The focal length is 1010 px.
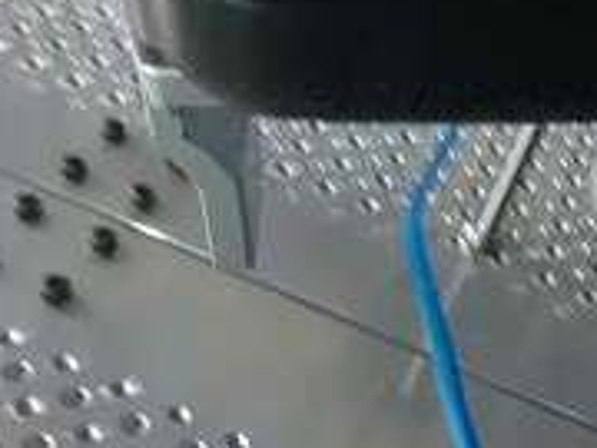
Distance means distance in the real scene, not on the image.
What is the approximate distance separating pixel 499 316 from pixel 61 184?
0.576ft

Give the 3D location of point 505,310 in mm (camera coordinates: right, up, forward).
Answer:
(81, -34, 393)

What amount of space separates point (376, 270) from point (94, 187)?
4.46 inches

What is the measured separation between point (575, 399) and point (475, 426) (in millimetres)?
45

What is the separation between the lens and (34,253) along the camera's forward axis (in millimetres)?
358

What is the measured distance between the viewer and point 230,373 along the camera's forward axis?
337 mm

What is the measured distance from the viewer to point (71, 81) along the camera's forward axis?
0.44m

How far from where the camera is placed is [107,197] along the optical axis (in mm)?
389

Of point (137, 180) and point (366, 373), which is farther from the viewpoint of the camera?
point (137, 180)

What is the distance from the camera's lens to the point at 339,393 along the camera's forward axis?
34.1 cm

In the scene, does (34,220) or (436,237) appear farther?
(436,237)

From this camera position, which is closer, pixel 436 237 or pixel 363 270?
pixel 363 270

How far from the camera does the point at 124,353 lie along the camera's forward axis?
333 mm

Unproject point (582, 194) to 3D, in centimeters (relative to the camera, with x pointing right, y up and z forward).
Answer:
(13.3, 1.4, 46.7)

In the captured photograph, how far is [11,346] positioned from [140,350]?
0.04 m

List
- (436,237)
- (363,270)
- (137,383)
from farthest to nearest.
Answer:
(436,237)
(363,270)
(137,383)

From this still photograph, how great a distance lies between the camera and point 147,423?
315mm

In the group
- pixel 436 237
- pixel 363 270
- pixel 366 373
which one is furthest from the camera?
pixel 436 237

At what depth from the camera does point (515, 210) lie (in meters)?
0.45

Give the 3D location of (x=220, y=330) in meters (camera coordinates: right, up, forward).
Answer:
(-0.027, -0.036, 0.351)

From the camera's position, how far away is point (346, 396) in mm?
341

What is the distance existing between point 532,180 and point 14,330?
0.810 feet

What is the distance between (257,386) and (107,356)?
0.161 ft
